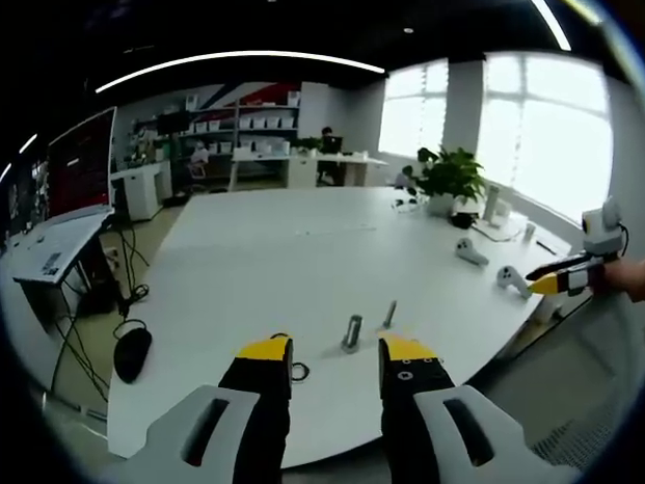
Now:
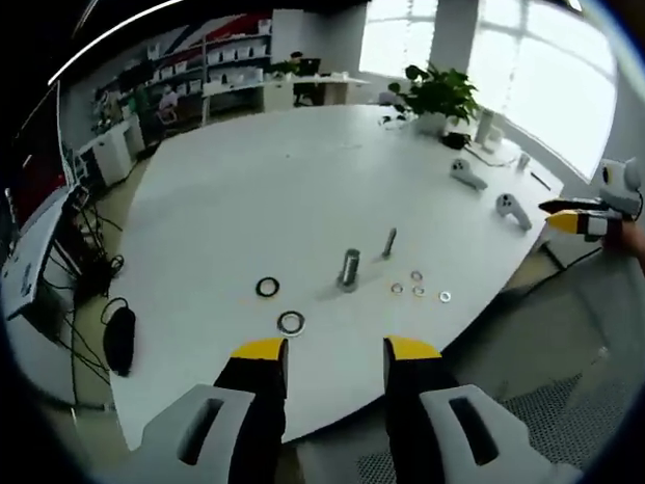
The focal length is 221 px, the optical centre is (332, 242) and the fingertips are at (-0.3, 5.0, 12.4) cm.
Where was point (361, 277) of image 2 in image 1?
[363, 342]
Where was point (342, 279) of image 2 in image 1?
[346, 342]
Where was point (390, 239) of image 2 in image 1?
[390, 310]
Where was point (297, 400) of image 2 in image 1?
[295, 435]
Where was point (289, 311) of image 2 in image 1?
[296, 362]
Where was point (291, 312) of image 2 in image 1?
[299, 364]
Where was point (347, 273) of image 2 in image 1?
[351, 336]
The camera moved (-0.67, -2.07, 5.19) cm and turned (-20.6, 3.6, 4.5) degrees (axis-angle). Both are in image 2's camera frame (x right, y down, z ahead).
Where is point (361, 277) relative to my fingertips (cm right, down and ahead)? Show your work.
Match in image 1: (363, 342)
Lens distortion: too large to triangulate
Depth ≈ 32.3 cm
Right of the camera = (x - centre x) × depth / focal length = (361 - 332) × 32.3 / 221 = 4.2 cm
Down from the camera = (y - centre y) × depth / focal length = (277 - 242) × 32.3 / 221 = 5.1 cm
Offset = (right, down, depth) - fingertips = (4.2, 5.1, 32.3) - (-0.3, 5.0, 12.4) = (4.5, 0.1, 19.9) cm
Between the fingers? no
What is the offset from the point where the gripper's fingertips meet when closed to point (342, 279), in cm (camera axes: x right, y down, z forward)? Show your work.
Match in image 1: (346, 342)
Lens distortion: too large to triangulate
Depth ≈ 30.6 cm
Right of the camera = (x - centre x) × depth / focal length = (342 - 332) × 30.6 / 221 = 1.4 cm
Down from the camera = (y - centre y) × depth / focal length = (279 - 242) × 30.6 / 221 = 5.1 cm
Offset = (right, down, depth) - fingertips = (1.4, 5.1, 30.6) - (-0.3, 5.0, 12.4) = (1.7, 0.1, 18.2) cm
Between the fingers? no
